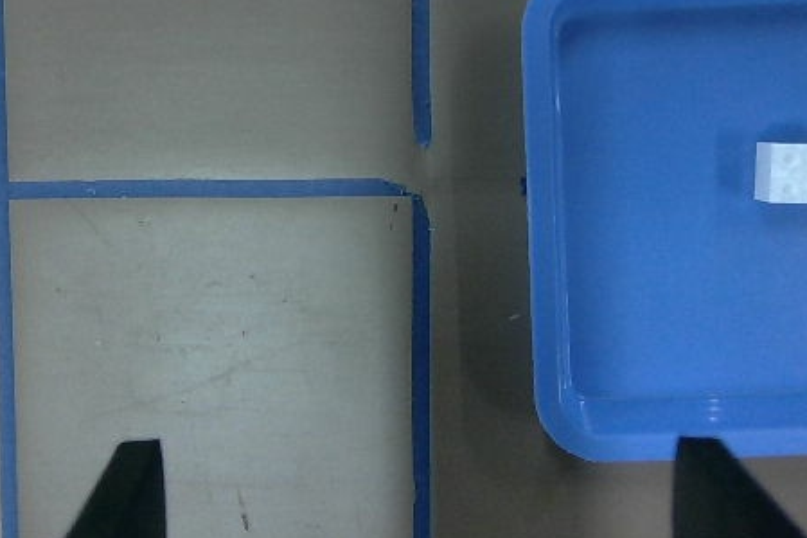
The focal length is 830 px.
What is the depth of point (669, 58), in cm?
46.2
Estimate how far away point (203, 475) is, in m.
0.48
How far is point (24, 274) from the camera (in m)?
0.48
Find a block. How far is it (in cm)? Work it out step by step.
Pixel: (795, 171)
Edges: (792, 201), (795, 144)
Apparent size = √((795 − 792)² + (201 − 144)²) = 57 px
Physical size ≈ 3.1 cm
Distance from the camera = focal length × physical size ÷ apparent size = 830 × 3.1 ÷ 57 = 45.1 cm
